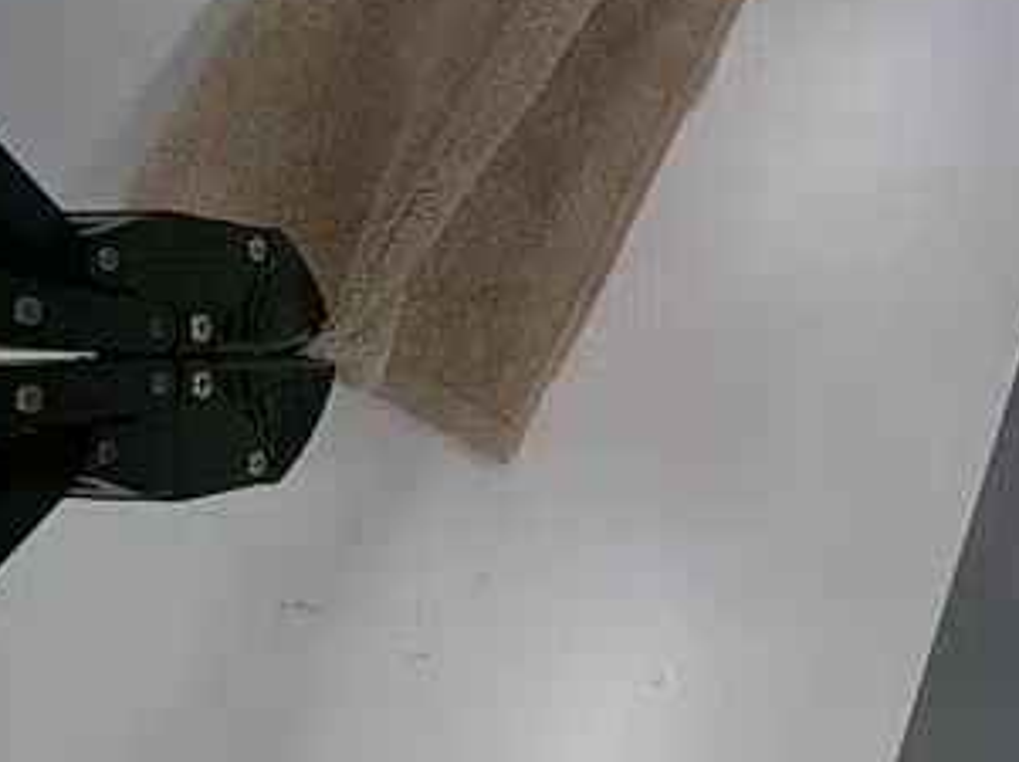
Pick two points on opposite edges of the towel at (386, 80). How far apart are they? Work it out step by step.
Real size ~ 17.1 cm
Opposite edges: (238, 4), (636, 208)
Size in the image = sqrt((636 - 238)**2 + (208 - 4)**2) = 447 px
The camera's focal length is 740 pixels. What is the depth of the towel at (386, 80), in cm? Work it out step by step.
Distance from the camera = focal length * real size / size in the image = 740 * 17.1 / 447 = 28.3 cm
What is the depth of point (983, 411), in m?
0.419
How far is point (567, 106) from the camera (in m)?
0.313
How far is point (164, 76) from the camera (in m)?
0.252
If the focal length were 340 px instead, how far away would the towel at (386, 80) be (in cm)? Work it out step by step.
Distance from the camera = focal length * real size / size in the image = 340 * 17.1 / 447 = 13.0 cm
